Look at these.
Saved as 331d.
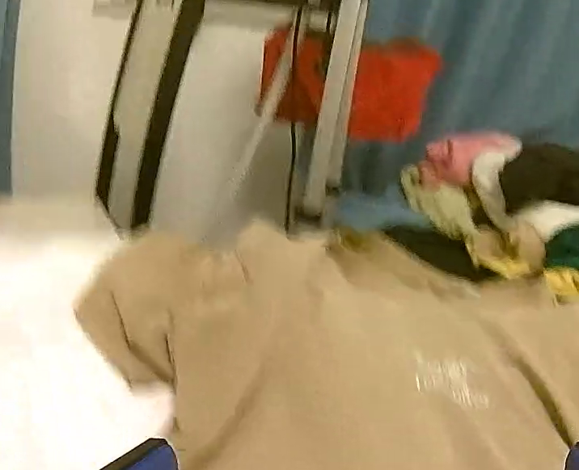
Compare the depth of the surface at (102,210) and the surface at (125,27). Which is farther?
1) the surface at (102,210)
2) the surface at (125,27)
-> 2)
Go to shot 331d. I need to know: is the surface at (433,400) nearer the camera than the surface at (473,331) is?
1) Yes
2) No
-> 1)
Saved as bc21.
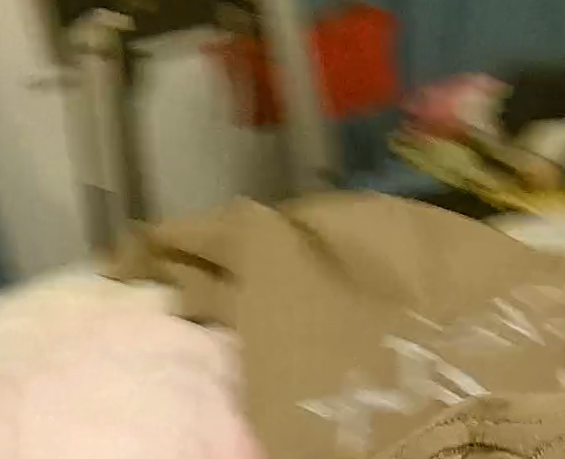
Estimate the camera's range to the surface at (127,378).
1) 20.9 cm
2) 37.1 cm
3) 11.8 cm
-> 2)
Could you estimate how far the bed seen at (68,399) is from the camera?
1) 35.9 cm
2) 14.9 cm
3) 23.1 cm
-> 1)
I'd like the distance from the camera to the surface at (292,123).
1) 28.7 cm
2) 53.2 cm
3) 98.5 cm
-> 3)
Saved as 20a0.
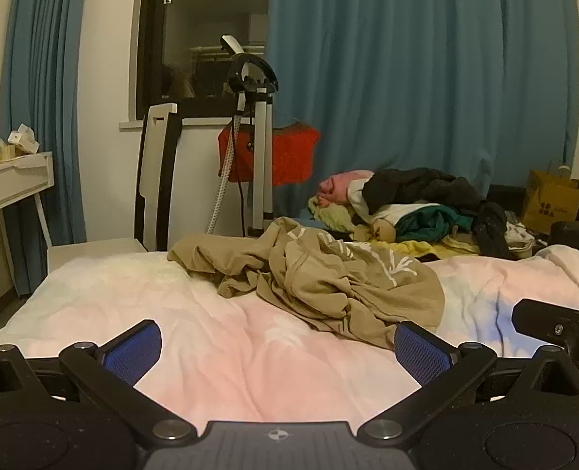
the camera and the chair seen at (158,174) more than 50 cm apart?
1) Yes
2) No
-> 1)
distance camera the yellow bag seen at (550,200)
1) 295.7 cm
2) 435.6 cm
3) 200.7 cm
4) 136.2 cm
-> 4)
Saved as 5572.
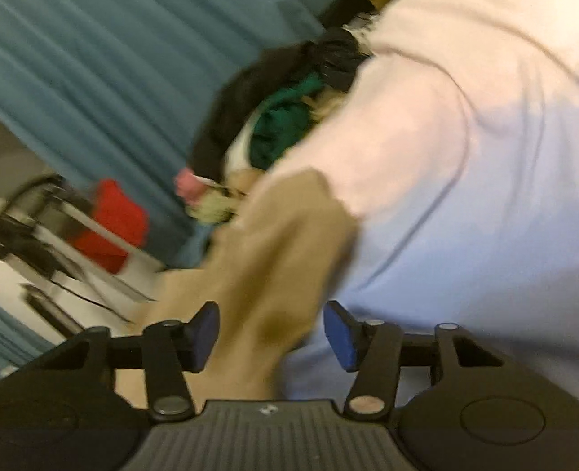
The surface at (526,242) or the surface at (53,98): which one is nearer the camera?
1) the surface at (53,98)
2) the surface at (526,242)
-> 2)
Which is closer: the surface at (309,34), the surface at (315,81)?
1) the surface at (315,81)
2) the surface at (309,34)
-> 1)
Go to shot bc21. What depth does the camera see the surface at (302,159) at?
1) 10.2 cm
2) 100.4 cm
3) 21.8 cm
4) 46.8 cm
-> 2)
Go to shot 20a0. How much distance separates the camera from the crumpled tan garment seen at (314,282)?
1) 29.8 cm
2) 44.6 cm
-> 2)
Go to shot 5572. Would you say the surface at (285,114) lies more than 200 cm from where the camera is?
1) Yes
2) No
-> 2)
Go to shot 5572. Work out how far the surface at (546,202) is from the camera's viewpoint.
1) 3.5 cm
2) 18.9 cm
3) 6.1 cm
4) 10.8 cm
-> 4)
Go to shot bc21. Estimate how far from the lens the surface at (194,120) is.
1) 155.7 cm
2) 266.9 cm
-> 1)
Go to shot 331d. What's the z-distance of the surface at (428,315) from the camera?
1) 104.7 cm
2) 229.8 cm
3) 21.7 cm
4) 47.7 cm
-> 4)
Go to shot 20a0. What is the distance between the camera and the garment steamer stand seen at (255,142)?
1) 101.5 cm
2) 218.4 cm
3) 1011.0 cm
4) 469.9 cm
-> 1)
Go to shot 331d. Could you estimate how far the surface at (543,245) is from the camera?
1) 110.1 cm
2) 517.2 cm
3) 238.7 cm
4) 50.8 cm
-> 1)
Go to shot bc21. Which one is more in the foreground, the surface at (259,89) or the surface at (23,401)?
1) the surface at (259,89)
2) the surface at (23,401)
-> 2)
